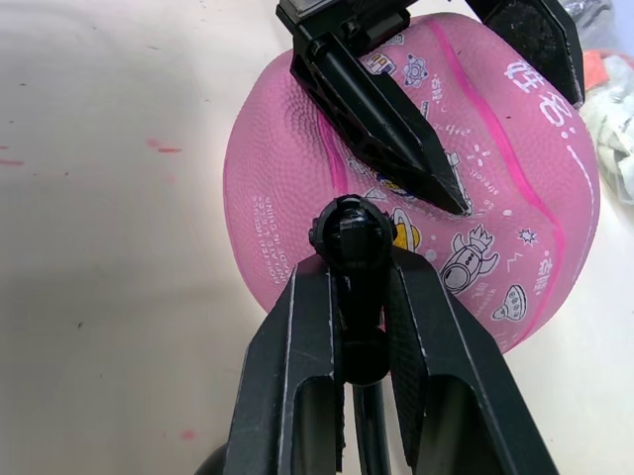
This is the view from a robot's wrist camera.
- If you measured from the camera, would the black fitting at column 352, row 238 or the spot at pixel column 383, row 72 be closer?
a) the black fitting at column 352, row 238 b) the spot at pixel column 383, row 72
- a)
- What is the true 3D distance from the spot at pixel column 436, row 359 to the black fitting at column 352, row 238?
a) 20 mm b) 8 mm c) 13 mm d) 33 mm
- d)
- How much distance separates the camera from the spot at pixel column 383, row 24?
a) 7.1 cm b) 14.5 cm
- b)
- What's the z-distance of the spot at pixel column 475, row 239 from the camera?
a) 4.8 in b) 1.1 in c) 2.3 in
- a)
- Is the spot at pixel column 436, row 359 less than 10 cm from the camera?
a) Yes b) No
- a)
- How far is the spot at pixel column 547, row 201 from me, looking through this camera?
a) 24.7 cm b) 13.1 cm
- b)
